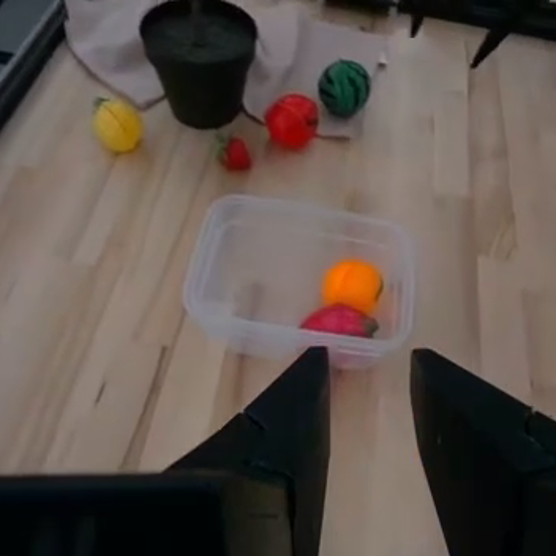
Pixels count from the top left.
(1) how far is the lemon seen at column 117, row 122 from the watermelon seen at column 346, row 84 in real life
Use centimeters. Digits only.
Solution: 25.2
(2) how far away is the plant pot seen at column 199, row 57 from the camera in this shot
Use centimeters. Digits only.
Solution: 52.3
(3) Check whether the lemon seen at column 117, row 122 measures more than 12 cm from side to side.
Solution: no
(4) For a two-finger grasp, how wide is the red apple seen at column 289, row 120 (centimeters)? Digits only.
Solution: 5.5
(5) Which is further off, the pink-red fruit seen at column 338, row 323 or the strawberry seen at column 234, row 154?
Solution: strawberry
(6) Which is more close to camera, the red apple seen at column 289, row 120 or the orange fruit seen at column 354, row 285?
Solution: orange fruit
